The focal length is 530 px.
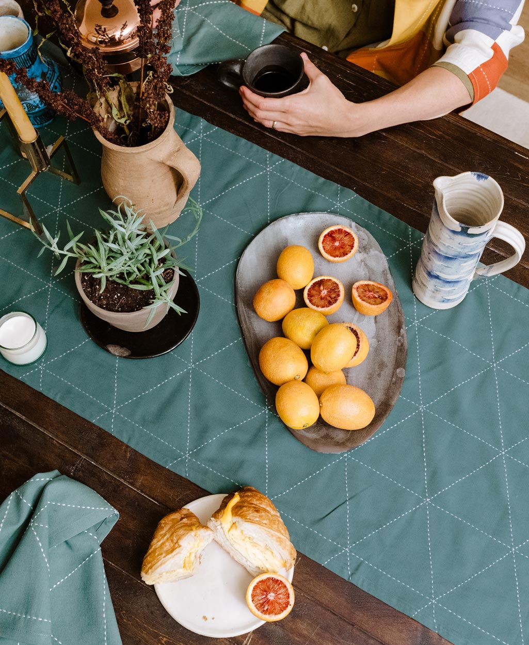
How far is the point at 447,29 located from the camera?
114cm

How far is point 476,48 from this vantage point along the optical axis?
1063 millimetres

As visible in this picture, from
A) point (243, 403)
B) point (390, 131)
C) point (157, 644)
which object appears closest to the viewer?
point (157, 644)

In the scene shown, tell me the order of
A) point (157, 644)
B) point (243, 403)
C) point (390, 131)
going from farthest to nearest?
1. point (390, 131)
2. point (243, 403)
3. point (157, 644)

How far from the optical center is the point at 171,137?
80 centimetres

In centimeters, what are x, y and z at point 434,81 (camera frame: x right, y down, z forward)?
(34, -48, 106)

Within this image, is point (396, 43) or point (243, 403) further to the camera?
point (396, 43)

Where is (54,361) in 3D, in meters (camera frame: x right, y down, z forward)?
(-0.36, 0.07, 0.91)

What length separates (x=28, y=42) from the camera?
2.95ft

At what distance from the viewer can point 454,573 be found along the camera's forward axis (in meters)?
0.81

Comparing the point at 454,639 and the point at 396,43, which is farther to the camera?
the point at 396,43

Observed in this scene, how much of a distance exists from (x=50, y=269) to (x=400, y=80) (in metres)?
1.01

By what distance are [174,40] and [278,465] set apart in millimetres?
865

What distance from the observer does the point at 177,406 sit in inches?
35.2

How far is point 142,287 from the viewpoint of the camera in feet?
2.59

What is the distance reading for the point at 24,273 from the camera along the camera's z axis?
3.17ft

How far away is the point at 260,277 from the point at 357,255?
186mm

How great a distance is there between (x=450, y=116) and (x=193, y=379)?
75 centimetres

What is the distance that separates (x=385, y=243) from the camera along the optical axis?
39.8 inches

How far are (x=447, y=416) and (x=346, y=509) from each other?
23 centimetres

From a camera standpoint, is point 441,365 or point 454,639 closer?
point 454,639

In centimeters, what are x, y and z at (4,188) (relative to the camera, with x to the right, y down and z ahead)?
(-50, -26, 102)

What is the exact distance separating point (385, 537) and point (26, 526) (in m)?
0.55
